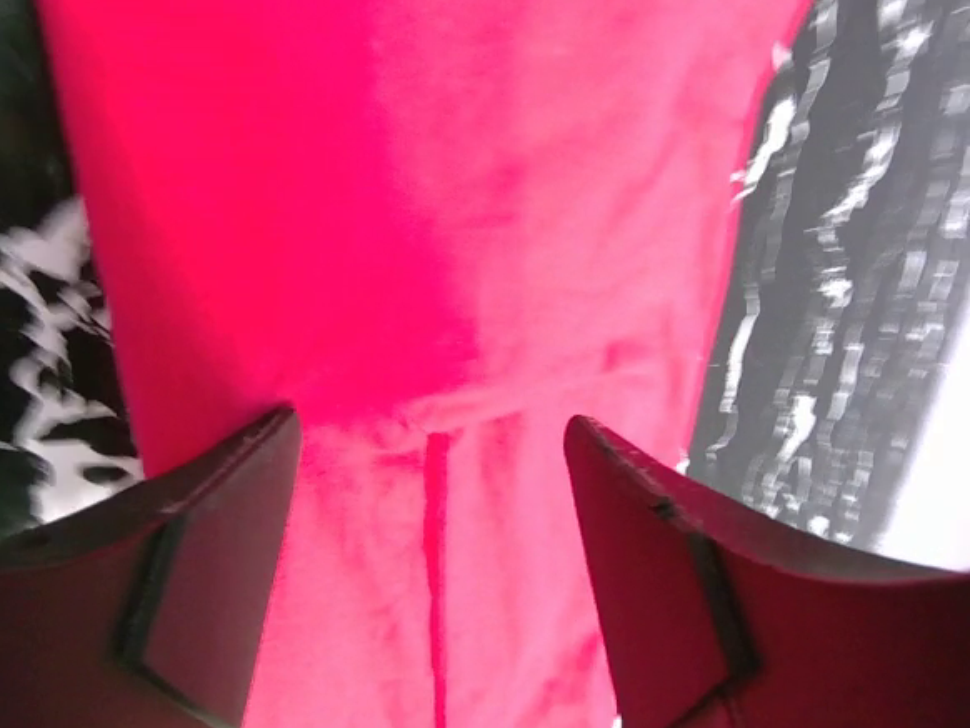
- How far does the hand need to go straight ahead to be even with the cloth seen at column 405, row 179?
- Moving straight along its axis, the tool tip reaches the level of the cloth seen at column 405, row 179 after 4.1 centimeters.
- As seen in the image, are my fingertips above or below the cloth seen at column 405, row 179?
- The fingertips appear below the cloth seen at column 405, row 179 in the image.
